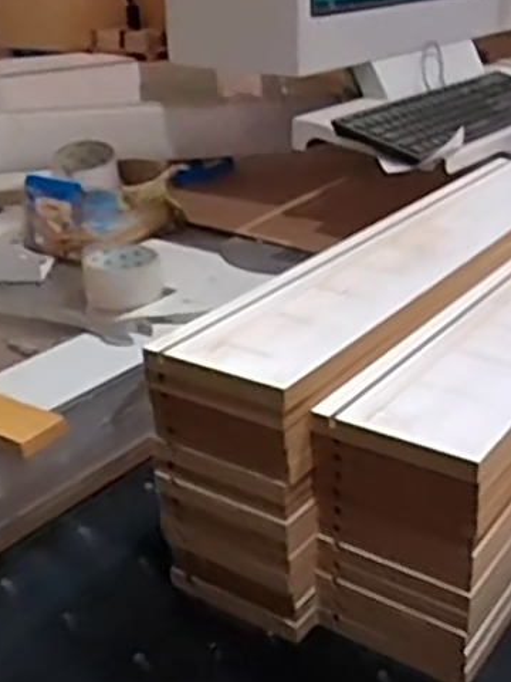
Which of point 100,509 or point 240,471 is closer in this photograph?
point 240,471

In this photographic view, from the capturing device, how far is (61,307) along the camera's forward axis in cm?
100.0

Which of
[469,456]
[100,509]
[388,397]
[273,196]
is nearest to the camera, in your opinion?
[469,456]

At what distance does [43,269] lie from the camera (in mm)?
1071

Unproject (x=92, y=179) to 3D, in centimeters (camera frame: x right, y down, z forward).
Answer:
(-21.3, -21.3, 119.3)

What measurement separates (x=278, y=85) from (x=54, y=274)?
40.9 cm

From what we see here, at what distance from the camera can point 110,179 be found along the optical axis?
120.4 cm

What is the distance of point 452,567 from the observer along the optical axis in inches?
23.29

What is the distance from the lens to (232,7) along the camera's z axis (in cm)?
115.8

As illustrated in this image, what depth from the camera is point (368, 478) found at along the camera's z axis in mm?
601

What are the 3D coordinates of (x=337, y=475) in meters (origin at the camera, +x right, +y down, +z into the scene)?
(0.056, 0.090, 0.619)

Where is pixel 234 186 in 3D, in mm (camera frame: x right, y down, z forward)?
(-30, -234, 1368)

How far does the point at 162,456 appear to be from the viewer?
0.675m

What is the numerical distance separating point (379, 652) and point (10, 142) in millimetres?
903

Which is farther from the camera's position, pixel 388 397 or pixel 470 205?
pixel 470 205

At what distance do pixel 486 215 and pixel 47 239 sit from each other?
1.725ft

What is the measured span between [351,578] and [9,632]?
0.258 meters

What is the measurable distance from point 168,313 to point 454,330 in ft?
1.149

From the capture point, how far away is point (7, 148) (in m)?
1.273

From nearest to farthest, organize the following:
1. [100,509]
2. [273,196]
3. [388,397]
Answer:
[388,397]
[100,509]
[273,196]

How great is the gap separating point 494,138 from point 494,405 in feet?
1.654

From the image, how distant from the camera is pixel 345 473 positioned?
24.16 inches

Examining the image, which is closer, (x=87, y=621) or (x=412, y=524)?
(x=412, y=524)
